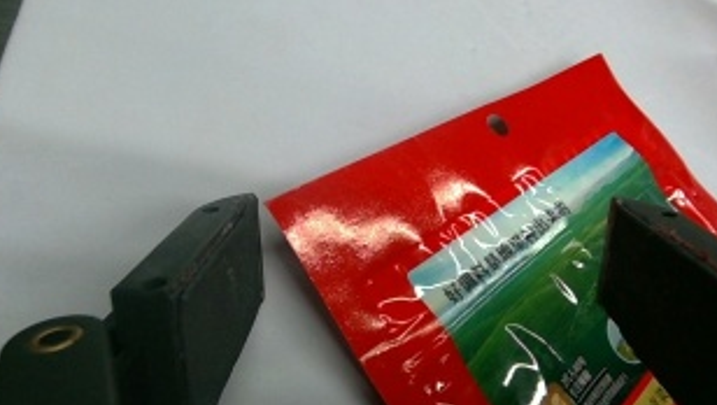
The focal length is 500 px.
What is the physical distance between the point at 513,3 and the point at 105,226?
17.9cm

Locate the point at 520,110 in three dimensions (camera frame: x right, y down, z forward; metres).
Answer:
(0.055, -0.031, 0.167)

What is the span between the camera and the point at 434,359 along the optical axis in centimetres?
9.5

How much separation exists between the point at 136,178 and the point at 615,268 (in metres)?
0.099

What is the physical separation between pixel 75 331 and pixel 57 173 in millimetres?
54

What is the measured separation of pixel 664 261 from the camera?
3.11 inches

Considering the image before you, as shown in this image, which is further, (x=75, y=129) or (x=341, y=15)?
(x=341, y=15)

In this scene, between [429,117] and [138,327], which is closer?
[138,327]

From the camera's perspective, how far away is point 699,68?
255 millimetres

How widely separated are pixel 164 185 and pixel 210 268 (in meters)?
0.048

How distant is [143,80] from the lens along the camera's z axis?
121 mm

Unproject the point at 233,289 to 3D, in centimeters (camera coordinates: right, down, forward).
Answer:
(-1.9, 1.3, 7.8)

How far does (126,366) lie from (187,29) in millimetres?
98

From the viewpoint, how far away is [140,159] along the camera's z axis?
0.111m

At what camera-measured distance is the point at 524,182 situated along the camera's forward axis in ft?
0.478

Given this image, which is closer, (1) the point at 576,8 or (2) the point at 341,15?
(2) the point at 341,15

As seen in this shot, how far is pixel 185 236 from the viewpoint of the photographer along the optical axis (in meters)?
0.075

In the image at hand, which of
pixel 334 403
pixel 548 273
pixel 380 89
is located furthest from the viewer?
pixel 380 89

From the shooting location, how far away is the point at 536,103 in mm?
172

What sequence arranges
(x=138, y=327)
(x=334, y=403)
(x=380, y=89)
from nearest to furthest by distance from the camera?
1. (x=138, y=327)
2. (x=334, y=403)
3. (x=380, y=89)

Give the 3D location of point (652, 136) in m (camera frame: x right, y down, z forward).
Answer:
(0.116, -0.026, 0.190)

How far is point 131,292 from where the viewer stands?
2.41 inches

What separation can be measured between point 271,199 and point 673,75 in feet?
0.729
